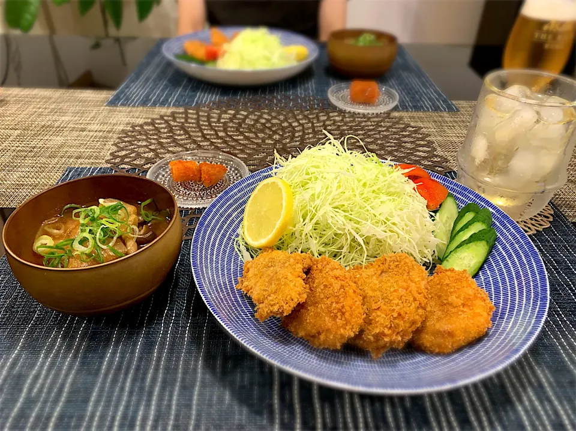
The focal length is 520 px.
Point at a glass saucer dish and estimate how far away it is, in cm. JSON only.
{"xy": [197, 189], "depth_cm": 44.6}
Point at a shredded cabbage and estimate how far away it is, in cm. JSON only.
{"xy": [350, 207], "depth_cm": 39.7}
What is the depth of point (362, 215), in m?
0.394
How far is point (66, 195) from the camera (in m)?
0.351
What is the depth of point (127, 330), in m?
0.329
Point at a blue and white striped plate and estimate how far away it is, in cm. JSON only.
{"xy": [351, 365], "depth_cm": 29.9}
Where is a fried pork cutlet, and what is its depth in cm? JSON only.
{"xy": [390, 301], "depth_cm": 31.6}
